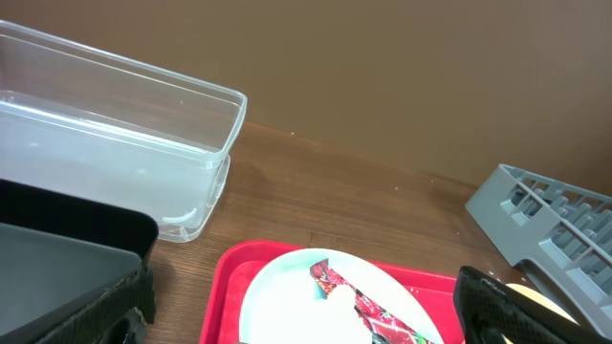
Operator: How far in the gripper's pointing direction does the plate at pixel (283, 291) lie beyond the fingertips?
A: 7 cm B: 25 cm C: 4 cm D: 14 cm
Robot: D
Operator: Which way must you shift to be aligned with the tray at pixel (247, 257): left or right?
A: left B: right
Robot: A
Operator: Relative to the gripper, how far over to the left or right is the plate?
A: 2 cm to the right B: 2 cm to the left
Robot: B
Operator: Along the tool's up/down axis, how far is the plate from the gripper's pointing line?
A: 15 cm down B: 15 cm up
Robot: A
